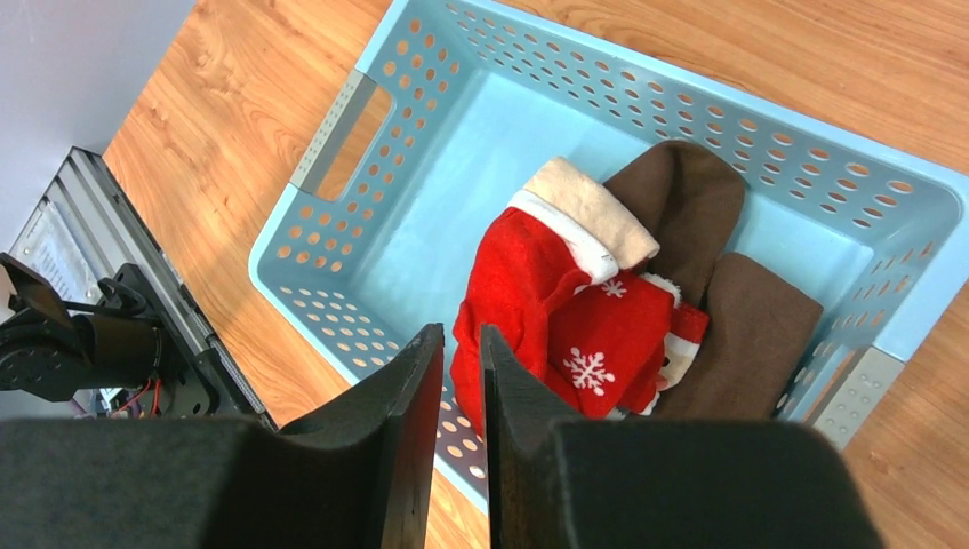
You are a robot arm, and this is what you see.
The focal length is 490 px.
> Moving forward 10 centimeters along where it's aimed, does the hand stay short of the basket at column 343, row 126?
yes
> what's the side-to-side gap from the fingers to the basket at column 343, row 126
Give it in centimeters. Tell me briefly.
Close to 7.8 centimeters to the left.
